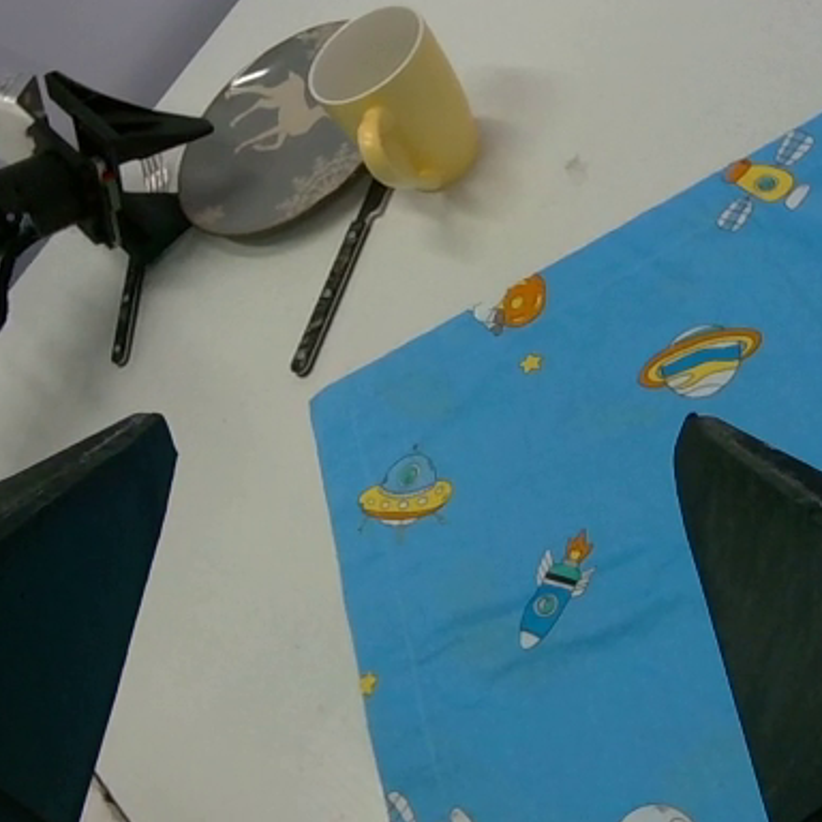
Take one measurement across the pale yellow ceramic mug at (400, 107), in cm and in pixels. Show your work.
Actual span ≈ 11.9 cm
Endpoints: (345, 24), (451, 183)
Apparent span = √((451 − 345)² + (183 − 24)²) = 191 px
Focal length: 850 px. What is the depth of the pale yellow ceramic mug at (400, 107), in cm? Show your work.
Depth = focal length × actual span ÷ apparent span = 850 × 11.9 ÷ 191 = 53.0 cm
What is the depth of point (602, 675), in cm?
35.5
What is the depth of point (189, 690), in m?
0.453
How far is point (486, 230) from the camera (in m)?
0.522
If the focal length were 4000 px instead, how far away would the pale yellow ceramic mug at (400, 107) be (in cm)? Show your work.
Depth = focal length × actual span ÷ apparent span = 4000 × 11.9 ÷ 191 = 249.2 cm
